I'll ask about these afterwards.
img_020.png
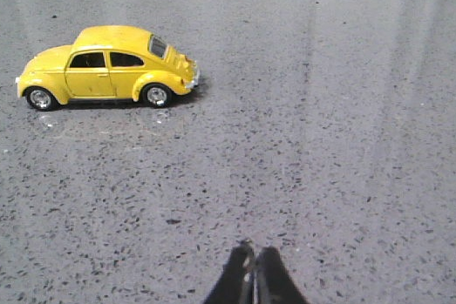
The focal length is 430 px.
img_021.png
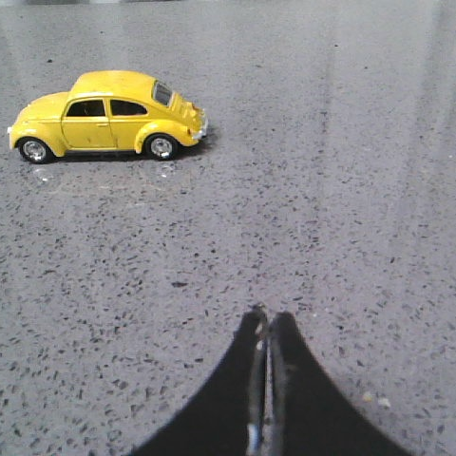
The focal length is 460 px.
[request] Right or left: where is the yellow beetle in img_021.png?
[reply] left
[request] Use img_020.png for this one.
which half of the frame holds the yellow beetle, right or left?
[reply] left
